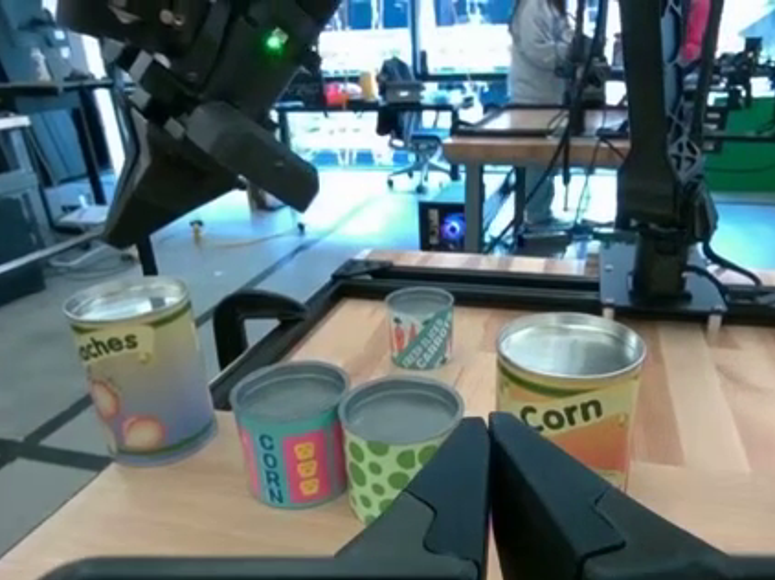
**Question:** If you edit the photo so the silver-topped can at (131, 314) and the green dotted can at (404, 410) trade places, would the silver-topped can at (131, 314) then be on the right or left of the green dotted can at (404, 410)?
**Answer:** Right

**Question:** The gripper is over the green dotted can at (404, 410) and must go to the silver-topped can at (131, 314). Which way across the image should it move, left or right?
**Answer:** Left

**Question:** If you crop this photo from the top edge downward, is the silver-topped can at (131, 314) the last of the two to be cut away, compared with the green dotted can at (404, 410)?
**Answer:** No

